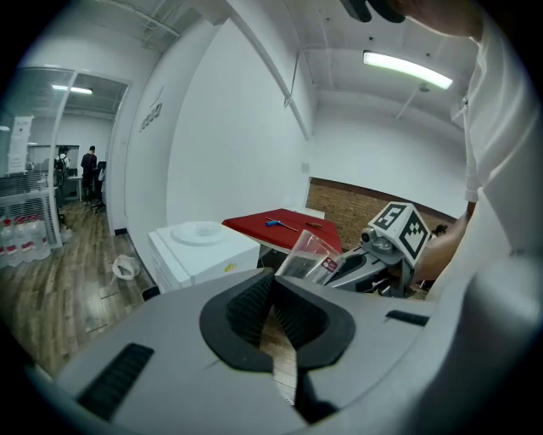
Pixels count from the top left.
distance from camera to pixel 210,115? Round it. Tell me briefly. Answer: About 55cm from the camera.
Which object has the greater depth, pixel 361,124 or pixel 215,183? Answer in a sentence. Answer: The more distant is pixel 361,124.
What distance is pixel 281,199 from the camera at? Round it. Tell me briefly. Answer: 182cm.
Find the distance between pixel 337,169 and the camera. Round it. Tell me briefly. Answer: Somewhere near 230cm.
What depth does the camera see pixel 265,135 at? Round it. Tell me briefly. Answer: Approximately 106cm.
